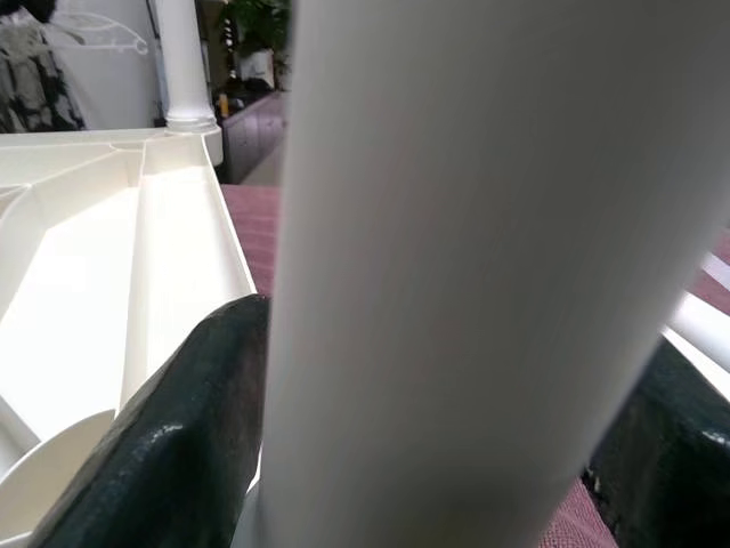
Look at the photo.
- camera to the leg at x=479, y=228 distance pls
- 0.048 m
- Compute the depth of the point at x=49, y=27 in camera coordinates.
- 1.022 m
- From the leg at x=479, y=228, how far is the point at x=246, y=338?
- 0.041 m
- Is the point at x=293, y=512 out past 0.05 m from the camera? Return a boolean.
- true
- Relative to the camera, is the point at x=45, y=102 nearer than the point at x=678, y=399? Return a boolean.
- false
